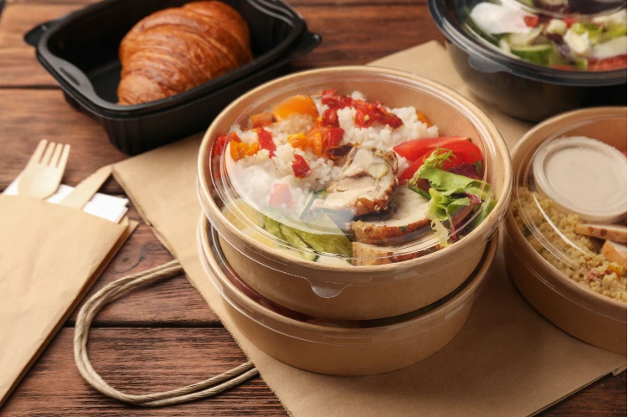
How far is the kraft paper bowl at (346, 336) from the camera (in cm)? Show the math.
Edge pixels: (199, 259), (488, 276)
Actual span parallel to the image plane ~ 15.3 cm
Apparent span = sqrt((488 - 199)**2 + (276 - 259)**2) = 289 px
Focal length ~ 1260 px
Depth = focal length * actual span / apparent span = 1260 * 15.3 / 289 = 66.7 cm
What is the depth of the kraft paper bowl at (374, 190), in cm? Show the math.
Edge pixels: (197, 184), (511, 184)
Actual span parallel to the image plane ~ 16.2 cm
Apparent span = 511 - 197 = 314 px
Depth = focal length * actual span / apparent span = 1260 * 16.2 / 314 = 65.0 cm
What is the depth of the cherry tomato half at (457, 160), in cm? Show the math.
Edge pixels: (399, 176), (482, 155)
Actual span parallel to the image plane ~ 4.6 cm
Apparent span = sqrt((482 - 399)**2 + (176 - 155)**2) = 86 px
Depth = focal length * actual span / apparent span = 1260 * 4.6 / 86 = 67.4 cm
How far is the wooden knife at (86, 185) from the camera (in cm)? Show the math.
Edge pixels: (67, 207), (112, 165)
Actual span parallel to the image plane ~ 3.7 cm
Apparent span = sqrt((112 - 67)**2 + (207 - 165)**2) = 62 px
Depth = focal length * actual span / apparent span = 1260 * 3.7 / 62 = 75.2 cm
